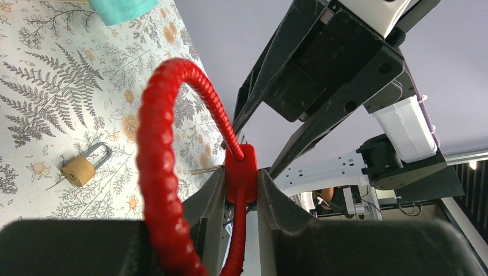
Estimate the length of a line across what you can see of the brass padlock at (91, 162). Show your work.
True span ≈ 7.3 cm
Endpoints: (68, 180), (111, 147)
Apparent span = √((111 - 68)² + (180 - 147)²) = 54 px
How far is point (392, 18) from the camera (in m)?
0.171
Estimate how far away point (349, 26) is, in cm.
17.0
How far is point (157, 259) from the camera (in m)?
0.047
